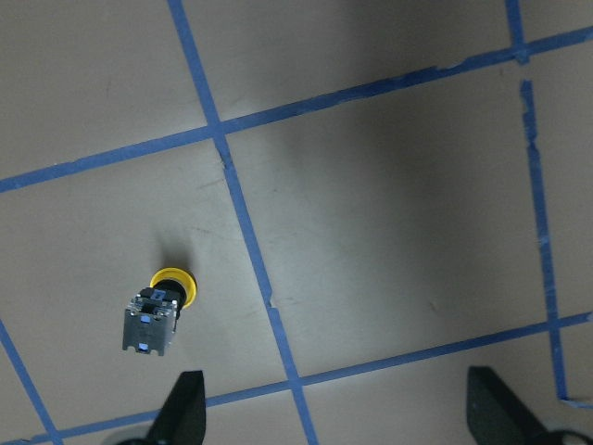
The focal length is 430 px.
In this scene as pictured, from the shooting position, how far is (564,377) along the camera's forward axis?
1.262ft

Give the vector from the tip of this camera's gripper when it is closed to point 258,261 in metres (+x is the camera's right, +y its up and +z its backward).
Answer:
(-0.046, 0.025, -0.194)

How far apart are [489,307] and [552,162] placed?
12.8cm

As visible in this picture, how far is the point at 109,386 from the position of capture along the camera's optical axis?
38.5 cm

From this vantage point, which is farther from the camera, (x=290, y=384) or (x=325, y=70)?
(x=290, y=384)

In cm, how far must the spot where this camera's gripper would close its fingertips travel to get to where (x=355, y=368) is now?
23.6

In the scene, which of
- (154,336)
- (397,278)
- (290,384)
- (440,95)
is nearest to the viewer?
(154,336)

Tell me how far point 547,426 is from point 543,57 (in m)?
0.328

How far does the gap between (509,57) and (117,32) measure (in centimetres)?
28.5

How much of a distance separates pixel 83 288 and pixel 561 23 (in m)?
0.424

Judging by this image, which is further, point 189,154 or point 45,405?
point 45,405

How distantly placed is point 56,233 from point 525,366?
418mm

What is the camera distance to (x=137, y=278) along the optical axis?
14.08 inches

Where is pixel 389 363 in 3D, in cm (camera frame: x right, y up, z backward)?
(7.9, -12.7, -38.2)

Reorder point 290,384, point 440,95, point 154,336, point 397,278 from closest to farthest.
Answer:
point 154,336, point 440,95, point 397,278, point 290,384

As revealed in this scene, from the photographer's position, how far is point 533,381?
385mm

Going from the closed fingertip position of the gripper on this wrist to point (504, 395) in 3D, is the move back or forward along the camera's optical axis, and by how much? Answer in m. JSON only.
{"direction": "back", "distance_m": 0.037}

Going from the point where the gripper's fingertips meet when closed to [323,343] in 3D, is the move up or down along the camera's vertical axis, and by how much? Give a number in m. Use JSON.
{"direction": "down", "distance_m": 0.048}

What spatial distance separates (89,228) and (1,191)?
0.239ft

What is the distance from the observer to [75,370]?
0.381 m

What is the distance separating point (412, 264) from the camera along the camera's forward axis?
35.5 centimetres

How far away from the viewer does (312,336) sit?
0.373 metres

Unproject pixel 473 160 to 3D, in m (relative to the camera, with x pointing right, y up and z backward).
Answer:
(0.135, 0.047, -0.333)

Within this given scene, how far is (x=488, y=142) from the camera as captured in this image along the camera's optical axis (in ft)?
1.079

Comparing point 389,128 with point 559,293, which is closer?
point 389,128

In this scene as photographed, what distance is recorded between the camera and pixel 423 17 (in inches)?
12.01

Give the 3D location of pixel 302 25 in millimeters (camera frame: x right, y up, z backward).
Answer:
(1, 140, -306)
